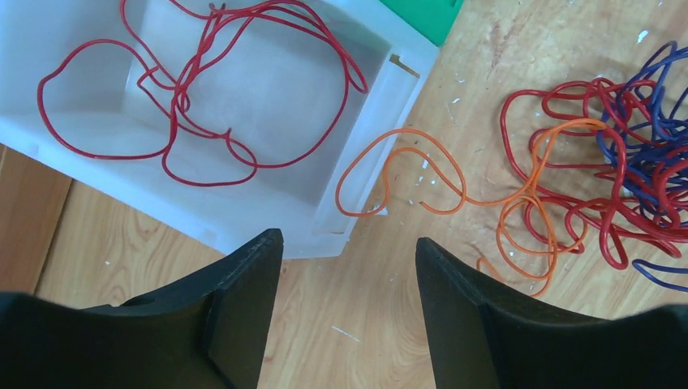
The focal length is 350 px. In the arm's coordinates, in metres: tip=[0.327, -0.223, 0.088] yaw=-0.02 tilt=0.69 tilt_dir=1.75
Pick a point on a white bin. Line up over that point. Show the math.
White bin: at (273, 88)
Where the gripper would land: (362, 216)
Error right in the image ~ -0.059 m
Error up in the image ~ 0.069 m
Image right, in the arm's axes = (cos(yaw), sin(yaw)) = (cos(-0.02), sin(-0.02)) = (1.000, -0.020)
Image up, in the arm's axes = (-sin(yaw), cos(yaw)) = (0.020, 1.000)
Move = error right * image right + error up * image up = -0.059 * (1.000, -0.020) + 0.069 * (0.020, 1.000) = (-0.058, 0.070) m
New position = tip + move = (0.327, -0.223) + (-0.058, 0.070) = (0.269, -0.153) m
Distance to move = sqrt((-0.058)**2 + 0.070**2) = 0.091 m
Lined up to begin with (within 0.02 m)? 0.091 >= 0.02, so no
